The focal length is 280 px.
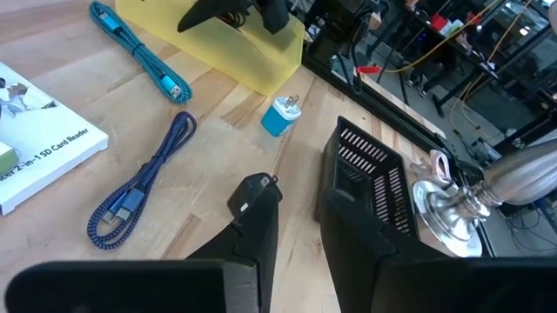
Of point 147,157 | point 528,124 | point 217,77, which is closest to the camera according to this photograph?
point 147,157

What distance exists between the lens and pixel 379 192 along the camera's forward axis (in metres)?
0.38

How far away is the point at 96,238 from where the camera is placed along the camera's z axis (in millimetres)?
187

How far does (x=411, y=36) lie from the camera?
141.27 inches

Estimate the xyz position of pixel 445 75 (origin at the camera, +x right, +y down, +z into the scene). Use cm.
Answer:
(219.2, -103.5, 366.2)

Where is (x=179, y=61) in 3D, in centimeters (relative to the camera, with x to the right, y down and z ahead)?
(-12.6, -12.1, 36.6)

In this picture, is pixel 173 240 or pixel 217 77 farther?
pixel 217 77

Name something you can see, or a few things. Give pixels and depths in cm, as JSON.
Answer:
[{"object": "packet", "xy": [35, 151], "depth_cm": 19.2}]

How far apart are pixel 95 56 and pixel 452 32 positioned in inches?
159.32

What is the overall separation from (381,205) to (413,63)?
3941 millimetres

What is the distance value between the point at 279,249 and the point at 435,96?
4.25m

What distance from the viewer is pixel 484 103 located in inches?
145.25

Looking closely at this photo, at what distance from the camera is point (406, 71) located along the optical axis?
3773 millimetres

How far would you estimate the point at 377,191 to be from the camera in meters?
0.39

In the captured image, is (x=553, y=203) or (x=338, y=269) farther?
(x=553, y=203)

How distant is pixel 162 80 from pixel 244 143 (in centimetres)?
11.4

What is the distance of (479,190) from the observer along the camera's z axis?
0.36 meters

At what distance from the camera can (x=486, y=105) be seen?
145.16 inches
